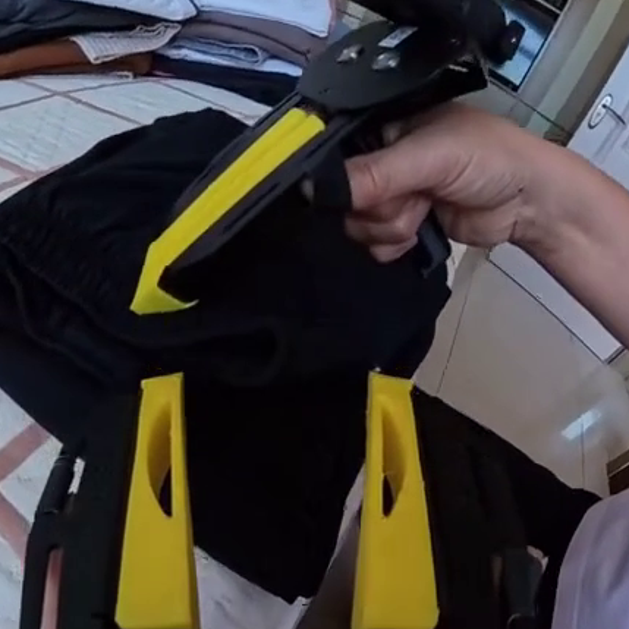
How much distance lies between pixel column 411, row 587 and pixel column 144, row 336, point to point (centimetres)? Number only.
20.9
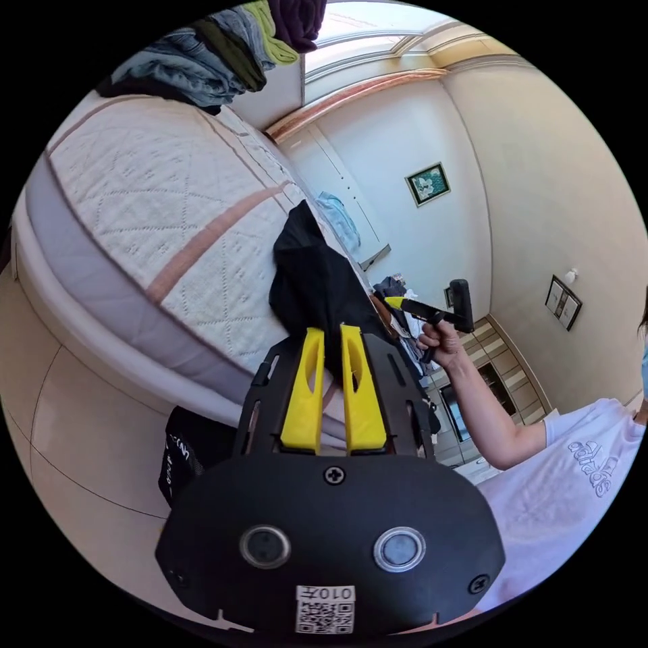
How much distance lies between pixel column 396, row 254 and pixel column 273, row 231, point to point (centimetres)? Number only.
306.8
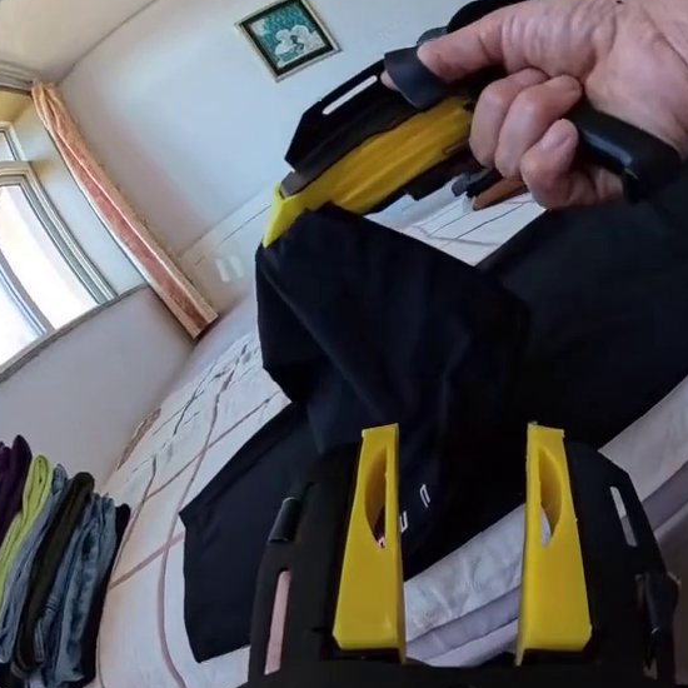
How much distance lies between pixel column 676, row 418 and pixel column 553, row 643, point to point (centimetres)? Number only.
25.5
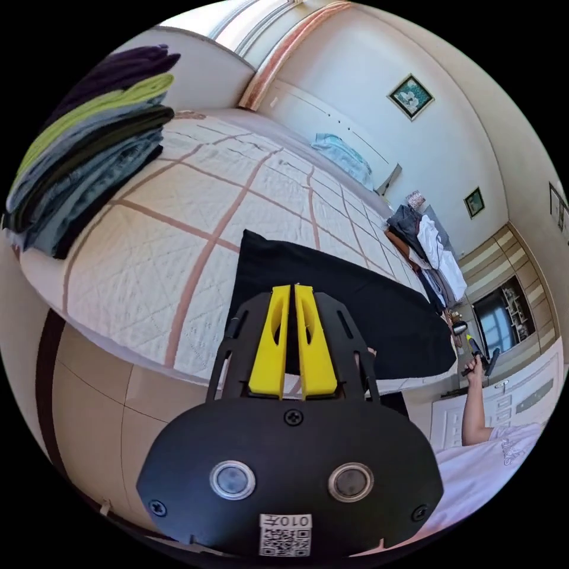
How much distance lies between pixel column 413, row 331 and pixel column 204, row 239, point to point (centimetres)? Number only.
63.9
